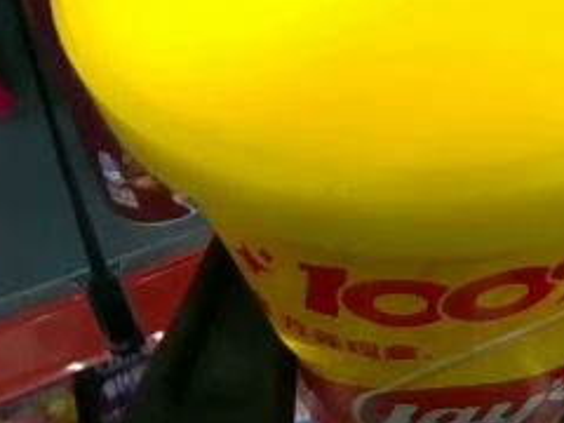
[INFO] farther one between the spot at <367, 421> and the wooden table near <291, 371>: Can't see any wooden table.
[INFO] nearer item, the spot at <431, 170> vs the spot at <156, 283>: spot at <431, 170>
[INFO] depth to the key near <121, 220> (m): Not in this picture.
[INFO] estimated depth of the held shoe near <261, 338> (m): Held shoe not found.
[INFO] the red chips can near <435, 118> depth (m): 0.05
